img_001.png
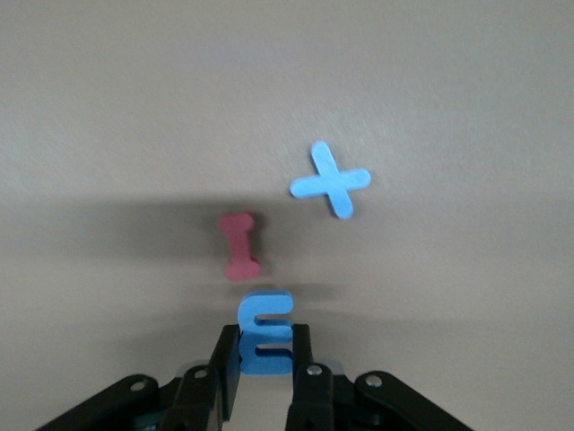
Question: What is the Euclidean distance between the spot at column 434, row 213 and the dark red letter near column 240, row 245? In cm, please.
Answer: 9.6

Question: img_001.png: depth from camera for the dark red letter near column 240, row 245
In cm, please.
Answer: 16.4

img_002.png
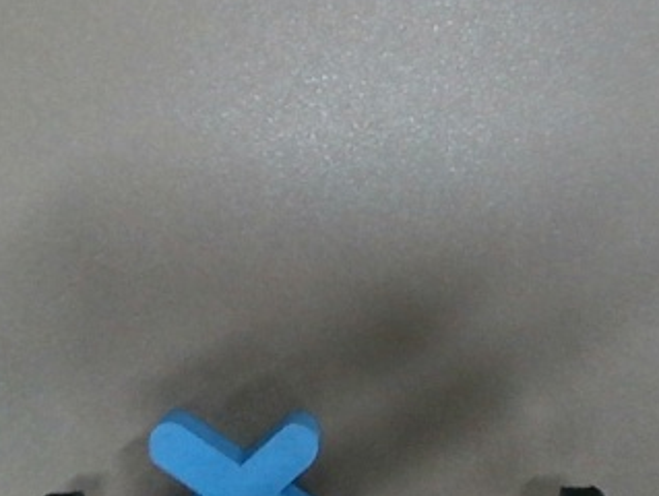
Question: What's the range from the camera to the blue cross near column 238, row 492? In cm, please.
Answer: 15.1

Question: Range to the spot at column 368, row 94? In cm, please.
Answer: 15.2

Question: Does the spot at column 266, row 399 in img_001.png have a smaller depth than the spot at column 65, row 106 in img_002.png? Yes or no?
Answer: no

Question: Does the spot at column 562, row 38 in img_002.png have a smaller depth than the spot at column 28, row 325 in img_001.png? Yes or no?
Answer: yes

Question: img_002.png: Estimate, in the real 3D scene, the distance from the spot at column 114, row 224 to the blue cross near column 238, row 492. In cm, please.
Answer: 5.6

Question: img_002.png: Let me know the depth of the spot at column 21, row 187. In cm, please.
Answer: 15.5

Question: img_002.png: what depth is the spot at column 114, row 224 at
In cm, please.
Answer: 15.5

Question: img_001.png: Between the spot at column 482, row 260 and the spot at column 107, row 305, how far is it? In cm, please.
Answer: 19.0

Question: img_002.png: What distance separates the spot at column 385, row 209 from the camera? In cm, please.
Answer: 15.3

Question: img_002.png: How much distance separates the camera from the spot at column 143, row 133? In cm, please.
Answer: 15.4

